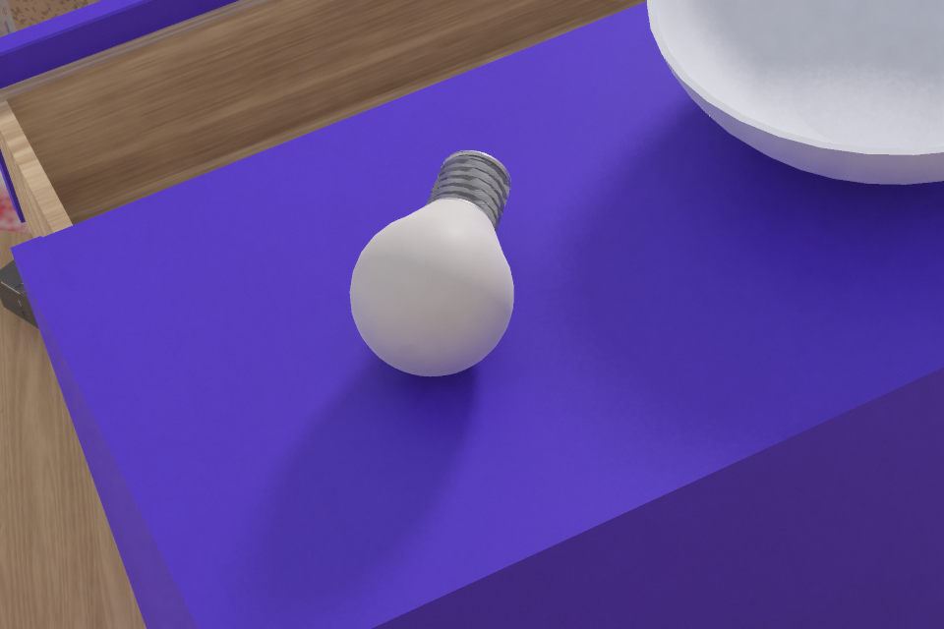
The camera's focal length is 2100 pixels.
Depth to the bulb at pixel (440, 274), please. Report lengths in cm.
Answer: 66.2 centimetres.
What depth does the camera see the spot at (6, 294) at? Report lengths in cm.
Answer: 120.2 centimetres.
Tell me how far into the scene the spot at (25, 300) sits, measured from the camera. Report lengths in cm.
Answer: 118.8 centimetres.
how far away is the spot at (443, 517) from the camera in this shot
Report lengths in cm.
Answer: 65.7 centimetres.
